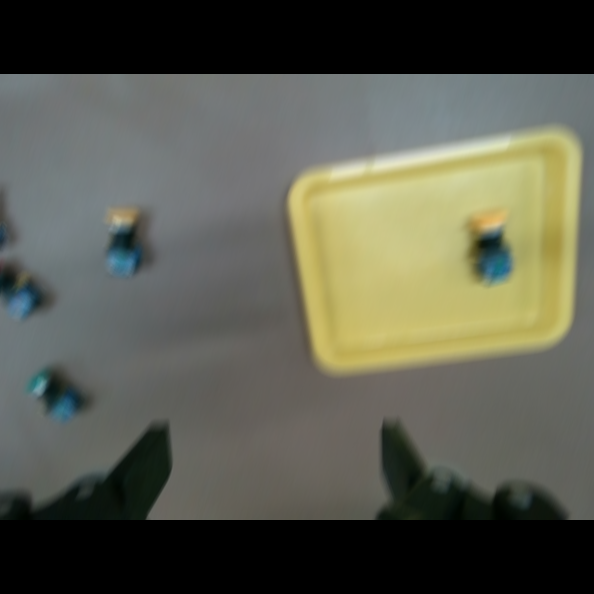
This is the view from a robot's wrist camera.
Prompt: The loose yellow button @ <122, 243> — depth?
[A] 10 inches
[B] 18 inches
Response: B

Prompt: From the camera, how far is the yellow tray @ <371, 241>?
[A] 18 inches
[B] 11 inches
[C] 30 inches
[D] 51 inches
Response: A

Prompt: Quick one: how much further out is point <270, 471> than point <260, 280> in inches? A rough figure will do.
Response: 4 inches.

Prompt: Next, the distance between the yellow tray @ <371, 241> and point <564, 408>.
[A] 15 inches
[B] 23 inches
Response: A

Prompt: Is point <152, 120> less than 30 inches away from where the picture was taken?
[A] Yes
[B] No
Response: A

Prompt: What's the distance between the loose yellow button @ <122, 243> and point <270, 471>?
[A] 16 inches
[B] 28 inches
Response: A

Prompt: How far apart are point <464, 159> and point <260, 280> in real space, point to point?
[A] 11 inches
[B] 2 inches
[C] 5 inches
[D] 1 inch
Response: A

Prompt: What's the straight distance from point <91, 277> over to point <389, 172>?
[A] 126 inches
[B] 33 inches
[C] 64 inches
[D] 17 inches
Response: D

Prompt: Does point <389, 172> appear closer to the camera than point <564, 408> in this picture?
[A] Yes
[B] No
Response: A

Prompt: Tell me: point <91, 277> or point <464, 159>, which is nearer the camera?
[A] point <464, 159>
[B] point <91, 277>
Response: A

